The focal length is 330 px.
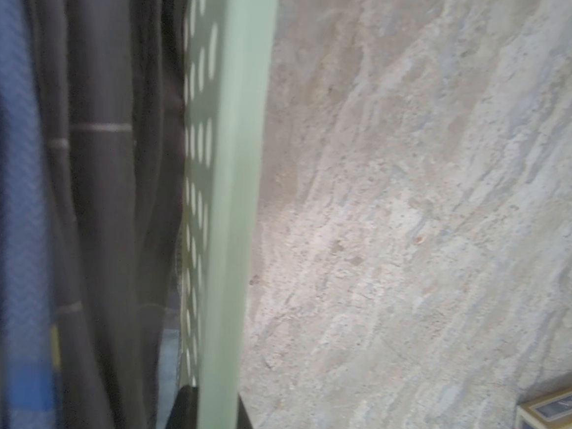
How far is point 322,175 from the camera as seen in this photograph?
0.159m

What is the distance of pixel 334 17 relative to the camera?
142mm

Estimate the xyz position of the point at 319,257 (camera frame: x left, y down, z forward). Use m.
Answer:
(-0.014, 0.020, 0.170)

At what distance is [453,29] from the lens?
0.164m

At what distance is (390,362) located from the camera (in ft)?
0.672

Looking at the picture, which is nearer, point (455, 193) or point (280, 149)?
point (280, 149)

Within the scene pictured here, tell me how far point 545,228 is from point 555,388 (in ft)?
0.358

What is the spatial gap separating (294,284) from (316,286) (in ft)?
0.037

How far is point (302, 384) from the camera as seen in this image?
187 mm

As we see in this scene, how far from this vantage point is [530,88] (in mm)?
187

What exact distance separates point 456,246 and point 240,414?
0.523 feet

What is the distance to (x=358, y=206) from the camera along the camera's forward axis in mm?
170

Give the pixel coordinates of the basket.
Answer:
(232,151)

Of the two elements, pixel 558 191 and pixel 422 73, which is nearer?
pixel 422 73

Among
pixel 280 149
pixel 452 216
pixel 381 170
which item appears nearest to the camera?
pixel 280 149

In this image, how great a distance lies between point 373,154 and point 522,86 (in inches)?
3.14

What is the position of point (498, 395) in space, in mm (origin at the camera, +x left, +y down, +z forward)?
(-125, 103, 243)

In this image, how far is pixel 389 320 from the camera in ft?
0.643
